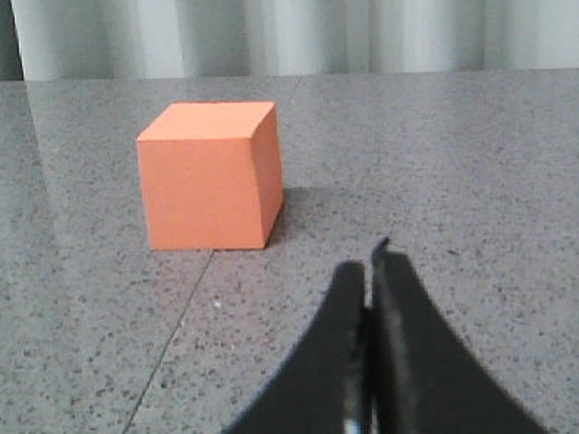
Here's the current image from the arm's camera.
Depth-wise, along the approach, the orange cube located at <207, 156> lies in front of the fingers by 0.233 m.
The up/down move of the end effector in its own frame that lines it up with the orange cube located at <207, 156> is 0.076 m down.
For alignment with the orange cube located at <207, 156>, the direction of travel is left.
